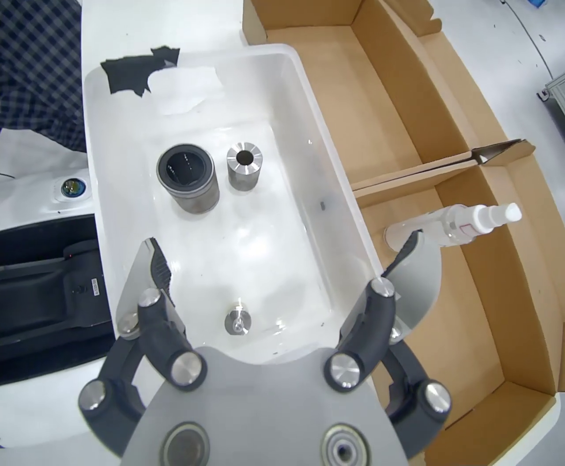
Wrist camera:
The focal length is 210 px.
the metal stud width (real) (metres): 0.028
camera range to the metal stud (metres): 0.231
